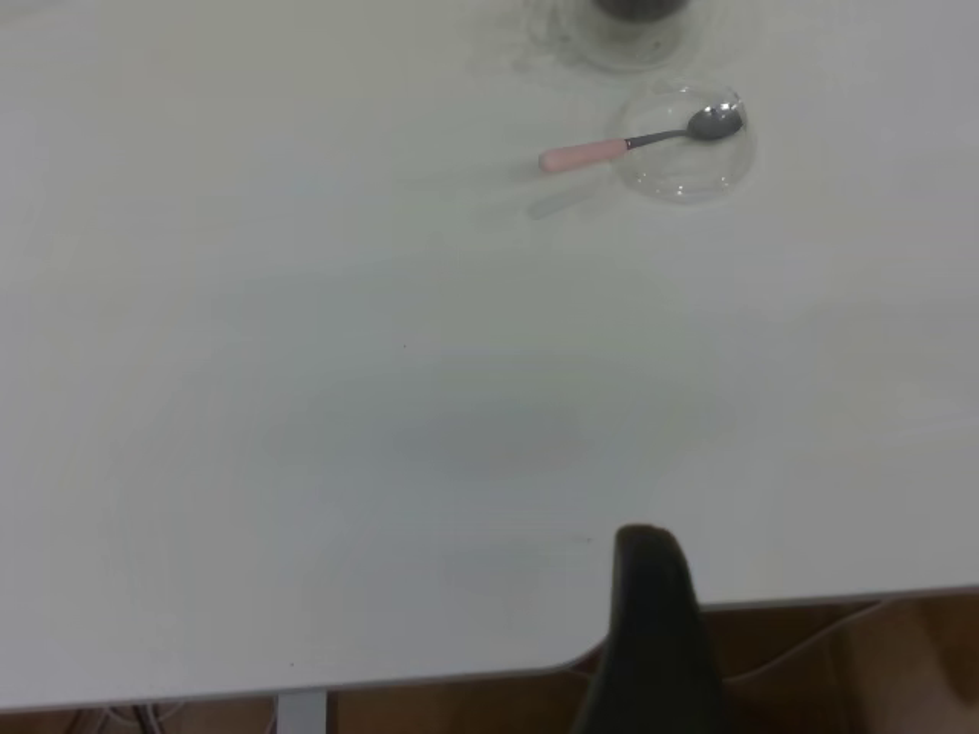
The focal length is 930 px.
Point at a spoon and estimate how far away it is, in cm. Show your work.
Pixel: (715, 123)
Endpoints: (541, 166), (741, 116)
Size in the image = √((741 − 541)² + (166 − 116)²) = 206 px
True size ≈ 12.8 cm
Depth = focal length × true size / size in the image = 930 × 12.8 / 206 = 57.8 cm
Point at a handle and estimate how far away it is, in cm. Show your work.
Pixel: (562, 159)
Endpoints: (539, 163), (628, 148)
Size in the image = √((628 − 539)² + (163 − 148)²) = 90 px
True size ≈ 5.5 cm
Depth = focal length × true size / size in the image = 930 × 5.5 / 90 = 56.8 cm
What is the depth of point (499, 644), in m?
0.445
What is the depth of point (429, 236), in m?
0.549
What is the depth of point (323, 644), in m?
0.447
